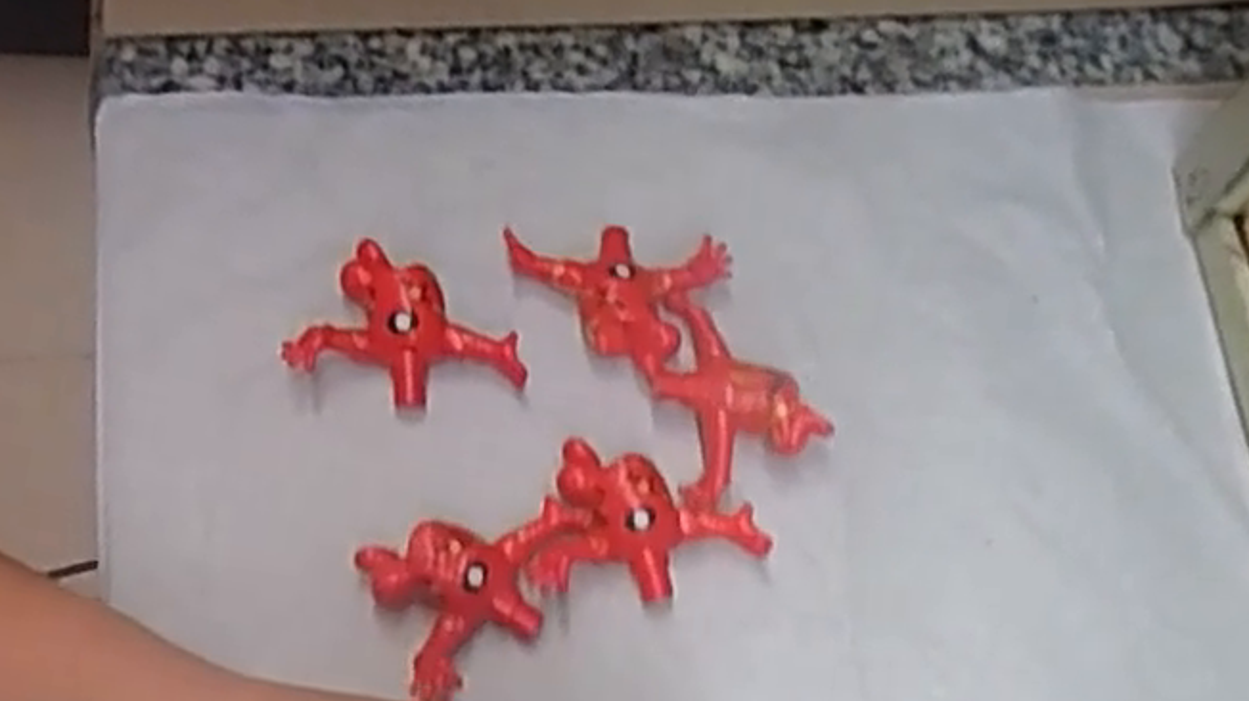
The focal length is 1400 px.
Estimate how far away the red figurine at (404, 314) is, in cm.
30.2
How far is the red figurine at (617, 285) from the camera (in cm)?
31.3
